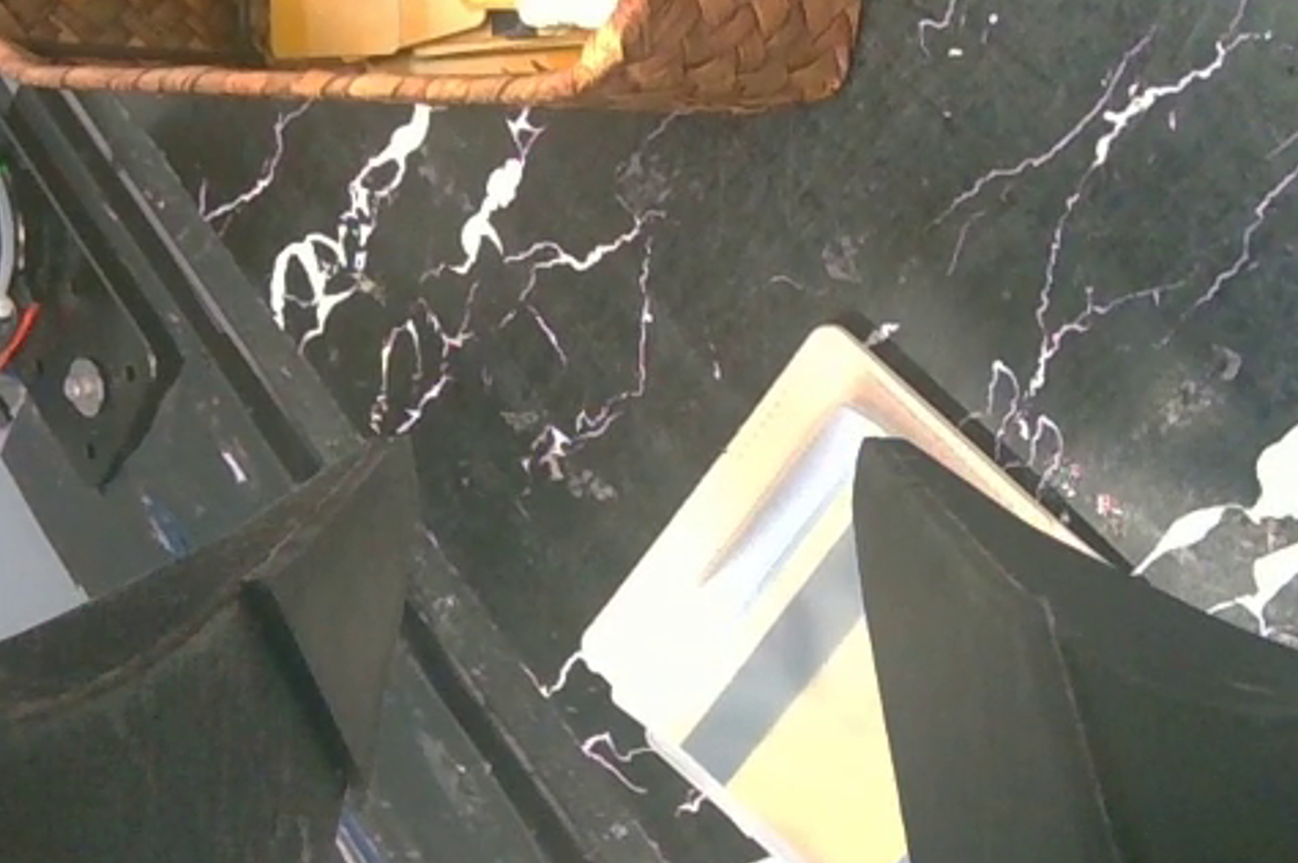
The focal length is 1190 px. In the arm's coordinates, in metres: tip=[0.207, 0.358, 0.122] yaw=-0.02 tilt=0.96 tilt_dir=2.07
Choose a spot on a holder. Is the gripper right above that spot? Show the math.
Holder: at (728, 585)
Where the gripper would land: (912, 361)
Offset right in the image ≈ -0.036 m
Offset up in the image ≈ -0.049 m
Image right, in the arm's axes = (cos(yaw), sin(yaw)) = (cos(-0.02), sin(-0.02)) = (1.000, -0.020)
Image up, in the arm's axes = (-sin(yaw), cos(yaw)) = (0.020, 1.000)
Move = offset right × image right + offset up × image up = -0.036 × (1.000, -0.020) + (-0.049) × (0.020, 1.000) = (-0.037, -0.048) m
Goal = tip + move = (0.207, 0.358) + (-0.037, -0.048) = (0.170, 0.310) m
Length of the move = √((-0.037)² + (-0.048)²) = 0.061 m
Lined up (within 0.02 m)? 0.061 ≥ 0.02, so no
